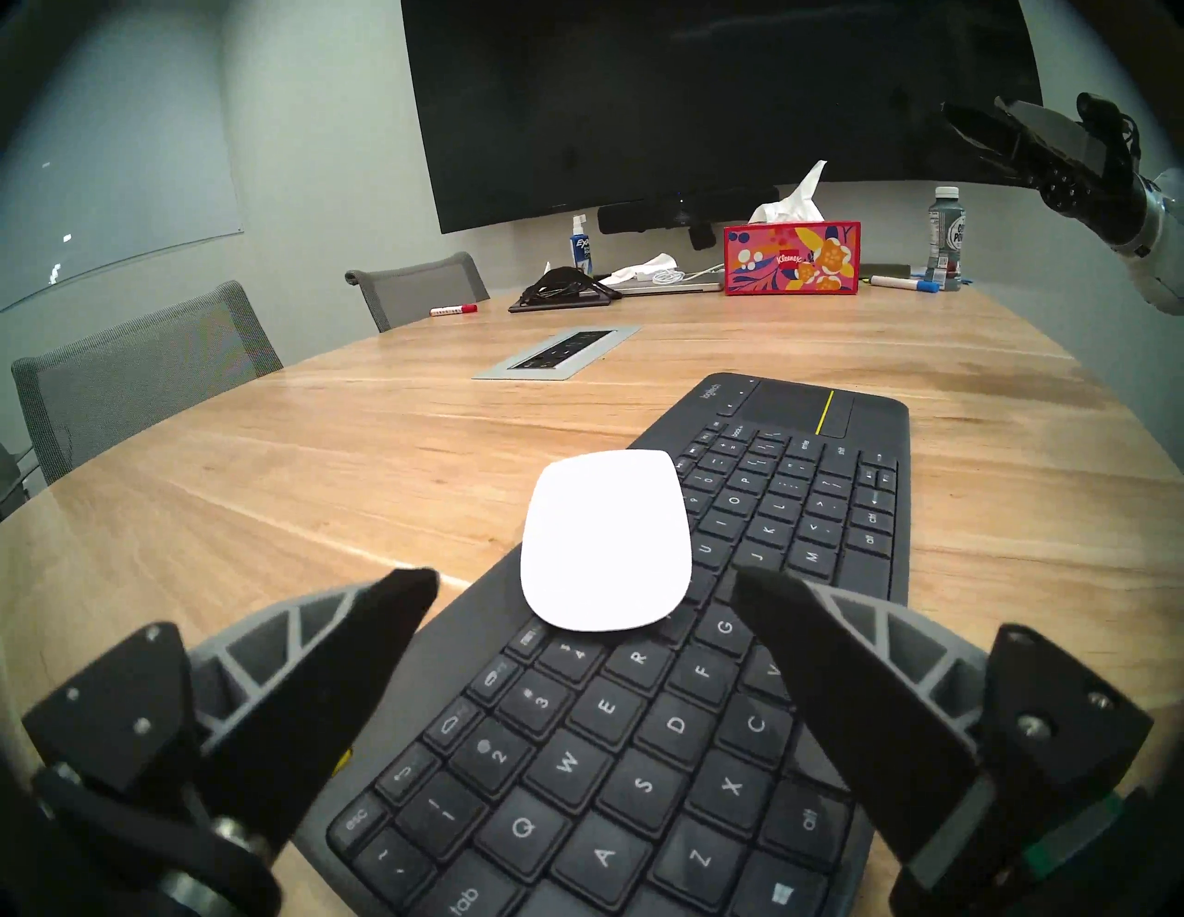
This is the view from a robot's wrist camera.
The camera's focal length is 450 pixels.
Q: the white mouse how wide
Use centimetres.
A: About 6.2 cm.
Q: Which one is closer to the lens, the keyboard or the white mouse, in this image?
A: The keyboard.
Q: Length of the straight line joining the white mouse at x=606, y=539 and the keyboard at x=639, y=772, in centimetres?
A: About 8.0 cm.
